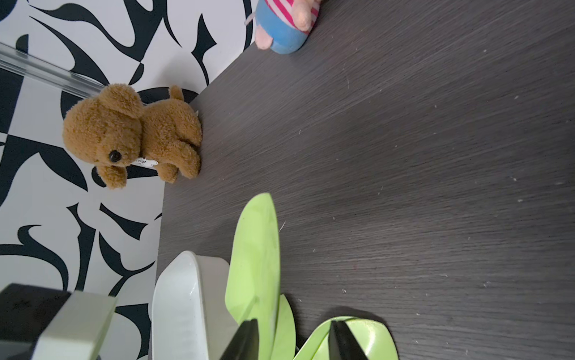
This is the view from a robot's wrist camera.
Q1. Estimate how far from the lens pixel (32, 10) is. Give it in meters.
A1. Looks like 0.487 meters.

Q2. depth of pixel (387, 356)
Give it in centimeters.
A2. Estimated at 19.0 centimeters.

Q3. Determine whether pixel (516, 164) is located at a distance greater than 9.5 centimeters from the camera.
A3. yes

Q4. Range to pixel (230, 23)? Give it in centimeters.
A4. Roughly 49.1 centimeters from the viewpoint.

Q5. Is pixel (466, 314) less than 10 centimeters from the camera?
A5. no

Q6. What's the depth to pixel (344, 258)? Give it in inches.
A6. The depth is 9.7 inches.

